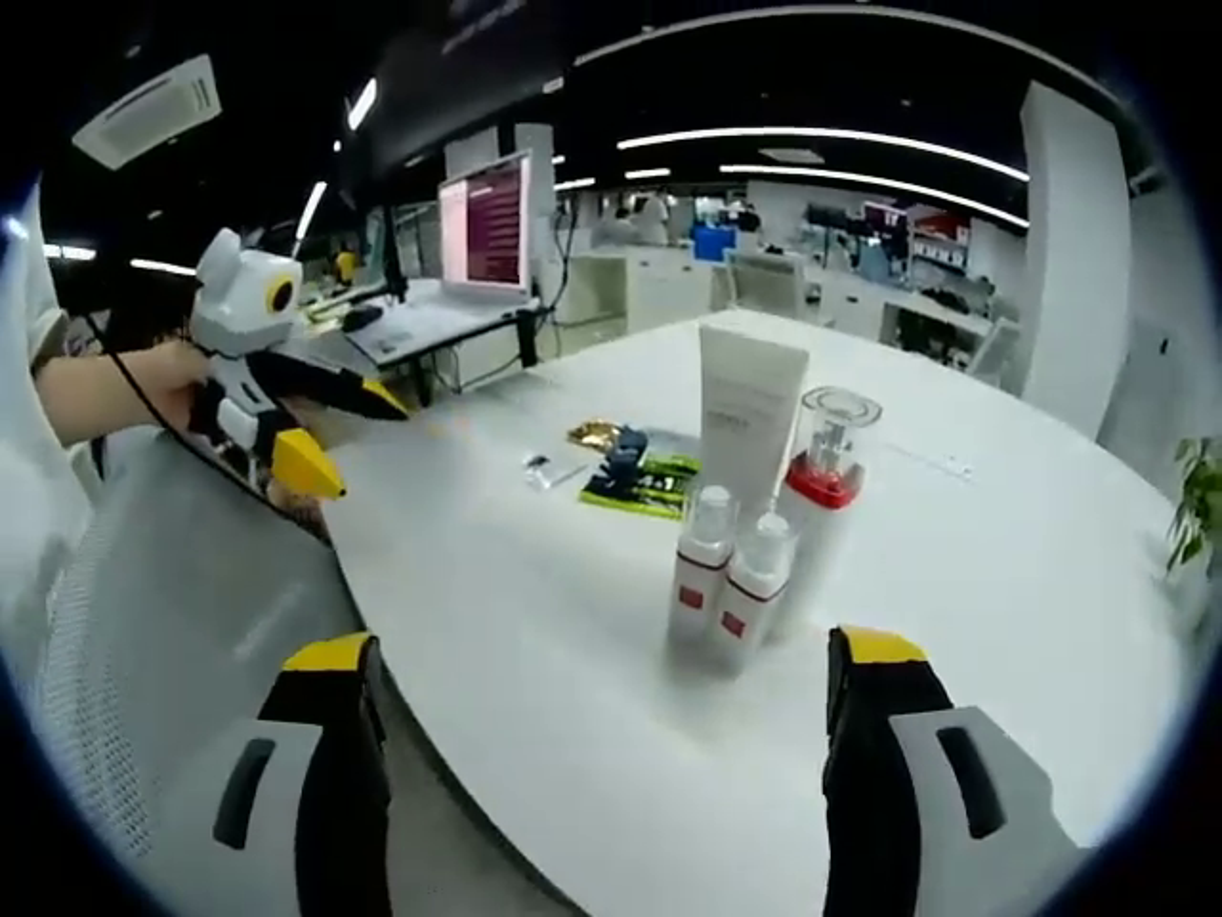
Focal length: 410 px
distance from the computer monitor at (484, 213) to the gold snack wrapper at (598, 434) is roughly 44.7 centimetres
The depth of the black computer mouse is 62.7 centimetres.
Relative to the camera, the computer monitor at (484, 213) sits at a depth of 57.9 centimetres.
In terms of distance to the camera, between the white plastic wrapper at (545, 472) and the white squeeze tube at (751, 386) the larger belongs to the white plastic wrapper.
